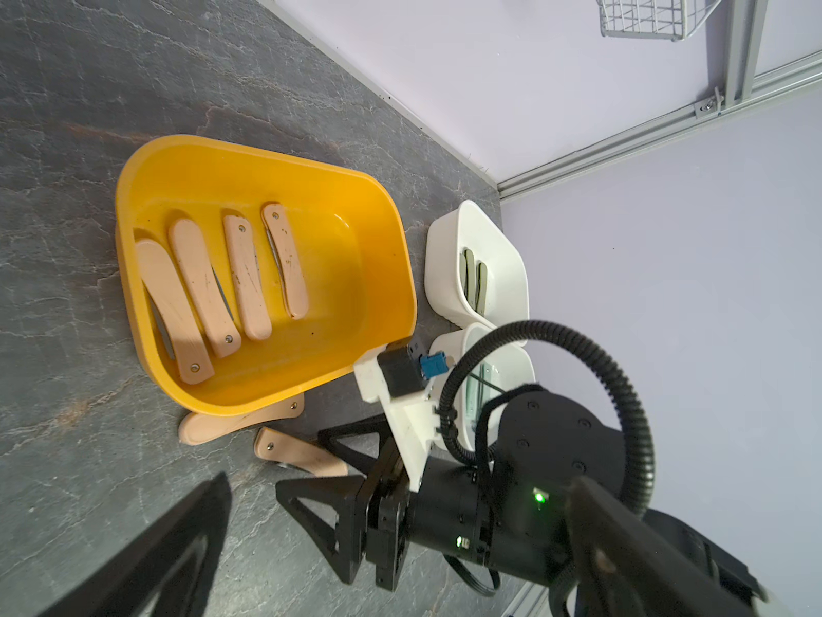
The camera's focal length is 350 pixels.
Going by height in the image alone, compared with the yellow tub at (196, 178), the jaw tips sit lower.
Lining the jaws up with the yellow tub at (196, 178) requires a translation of 13.7 cm left and 5.1 cm up.
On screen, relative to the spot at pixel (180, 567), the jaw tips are higher.
